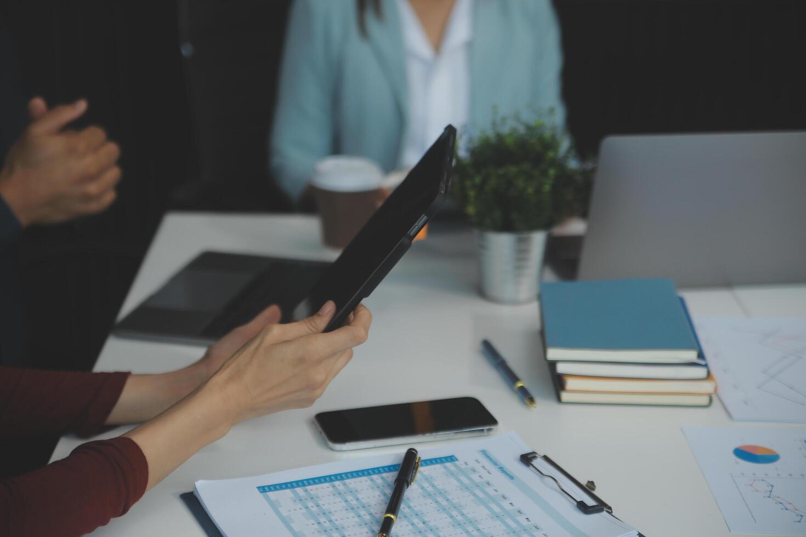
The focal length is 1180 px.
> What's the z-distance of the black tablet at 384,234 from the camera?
99.6 cm
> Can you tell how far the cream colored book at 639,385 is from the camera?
102.8 cm
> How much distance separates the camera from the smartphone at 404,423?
99.3 cm
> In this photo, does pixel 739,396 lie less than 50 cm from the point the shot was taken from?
No
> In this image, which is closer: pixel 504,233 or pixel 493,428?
Pixel 493,428
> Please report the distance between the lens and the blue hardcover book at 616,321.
106.6 cm
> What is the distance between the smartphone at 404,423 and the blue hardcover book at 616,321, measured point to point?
22.1 cm
